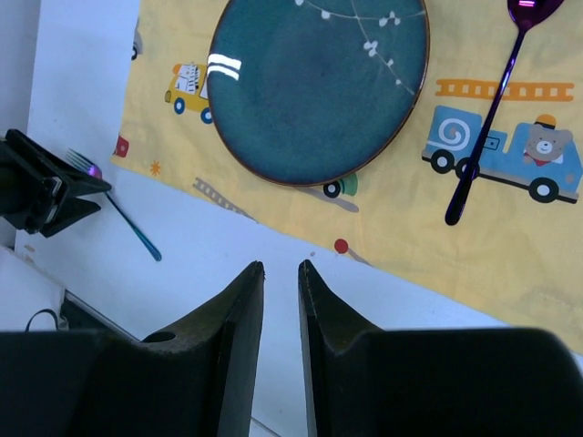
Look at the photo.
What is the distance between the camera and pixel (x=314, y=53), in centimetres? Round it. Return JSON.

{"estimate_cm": 33}

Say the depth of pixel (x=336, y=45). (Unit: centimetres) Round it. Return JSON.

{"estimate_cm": 32}

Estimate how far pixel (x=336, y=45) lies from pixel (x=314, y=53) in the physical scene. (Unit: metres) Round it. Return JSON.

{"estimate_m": 0.02}

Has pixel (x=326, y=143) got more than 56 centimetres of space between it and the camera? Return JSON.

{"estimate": false}

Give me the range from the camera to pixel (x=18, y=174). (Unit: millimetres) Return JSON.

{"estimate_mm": 384}

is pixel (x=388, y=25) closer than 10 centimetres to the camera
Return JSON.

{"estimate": false}

